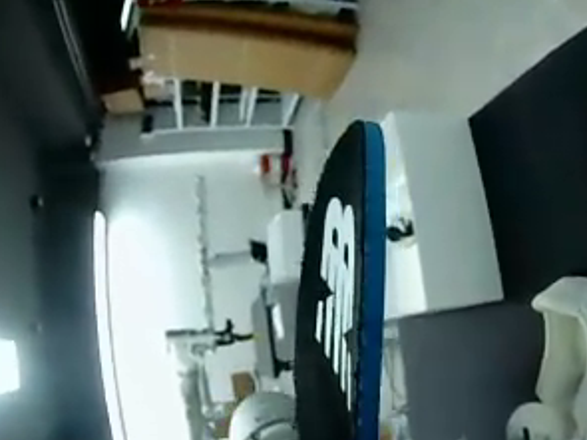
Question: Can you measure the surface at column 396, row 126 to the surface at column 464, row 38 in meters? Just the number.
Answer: 1.56

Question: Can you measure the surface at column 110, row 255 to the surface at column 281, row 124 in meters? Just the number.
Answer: 2.58

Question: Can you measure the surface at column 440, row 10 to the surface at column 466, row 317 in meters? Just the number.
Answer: 1.94

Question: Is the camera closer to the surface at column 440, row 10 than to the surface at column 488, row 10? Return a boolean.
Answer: False

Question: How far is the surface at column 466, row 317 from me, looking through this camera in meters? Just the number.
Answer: 0.67

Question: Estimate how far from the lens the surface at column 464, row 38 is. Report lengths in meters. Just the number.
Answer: 1.81

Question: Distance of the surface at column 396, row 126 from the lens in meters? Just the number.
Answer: 0.61

